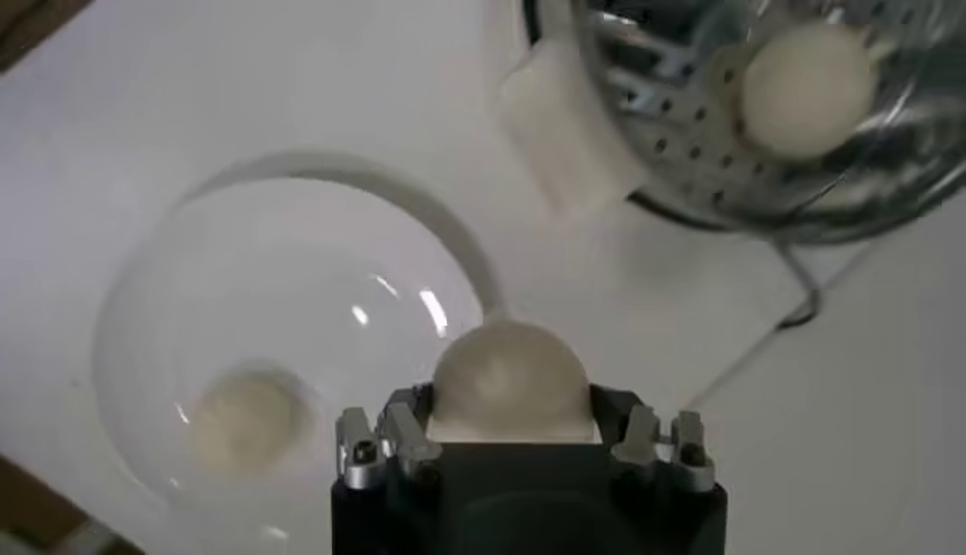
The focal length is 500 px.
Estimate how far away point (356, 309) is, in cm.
42.5
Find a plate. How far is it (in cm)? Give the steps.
Position in the image: (290, 278)
Edge pixels: (163, 497), (371, 194)
Size in pixels = sqrt((371 - 163)^2 + (497 - 194)^2) = 368 px
Actual size: about 31.3 cm
Depth = focal length * actual size / size in pixels = 500 * 31.3 / 368 = 42.5 cm
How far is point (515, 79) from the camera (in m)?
0.236
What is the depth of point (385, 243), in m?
0.409
